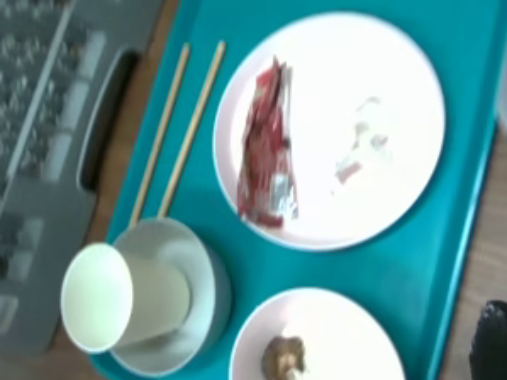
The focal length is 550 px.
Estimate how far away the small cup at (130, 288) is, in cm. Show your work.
Physical size ~ 9.7 cm
Edges: (61, 308), (180, 275)
Size in the image = sqrt((180 - 61)**2 + (308 - 275)**2) = 123 px
Depth = focal length * physical size / size in the image = 550 * 9.7 / 123 = 43.4 cm
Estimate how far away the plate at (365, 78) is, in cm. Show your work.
Physical size ~ 17.9 cm
Edges: (251, 53), (407, 209)
Size in the image = sqrt((407 - 251)**2 + (209 - 53)**2) = 221 px
Depth = focal length * physical size / size in the image = 550 * 17.9 / 221 = 44.5 cm
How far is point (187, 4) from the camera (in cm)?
54.7
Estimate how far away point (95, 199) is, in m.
0.559
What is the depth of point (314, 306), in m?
0.389
